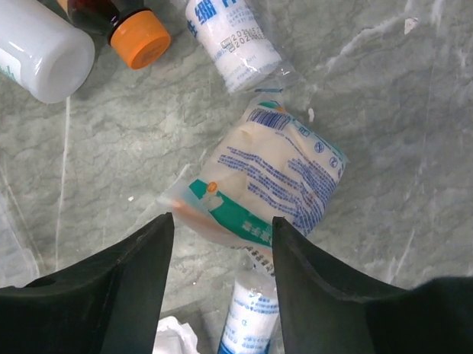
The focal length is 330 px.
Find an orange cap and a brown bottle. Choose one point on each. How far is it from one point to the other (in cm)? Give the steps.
Orange cap: at (140, 39), depth ~ 16.9 cm
Brown bottle: at (120, 19), depth ~ 16.7 cm
Offset across the image ~ 1.3 cm
Depth offset = 16.9 - 16.7 = 0.2 cm
Distance = sqrt(offset across the image**2 + depth offset**2) = sqrt(1.3**2 + 0.2**2) = 1.3 cm
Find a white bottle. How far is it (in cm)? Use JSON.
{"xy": [10, 30], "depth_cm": 16.6}
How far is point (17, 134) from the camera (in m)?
0.221
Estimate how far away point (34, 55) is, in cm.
16.6
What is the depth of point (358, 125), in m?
0.202
